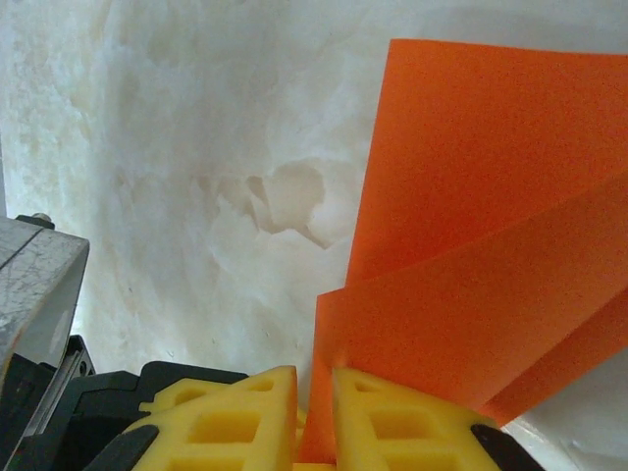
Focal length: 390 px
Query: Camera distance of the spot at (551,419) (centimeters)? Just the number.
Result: 8.7
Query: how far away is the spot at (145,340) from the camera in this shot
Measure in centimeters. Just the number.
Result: 23.7
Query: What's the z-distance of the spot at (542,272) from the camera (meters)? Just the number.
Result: 0.059
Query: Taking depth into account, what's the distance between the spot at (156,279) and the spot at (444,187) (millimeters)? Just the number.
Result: 176
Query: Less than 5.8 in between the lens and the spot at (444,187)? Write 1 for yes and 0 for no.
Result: 1
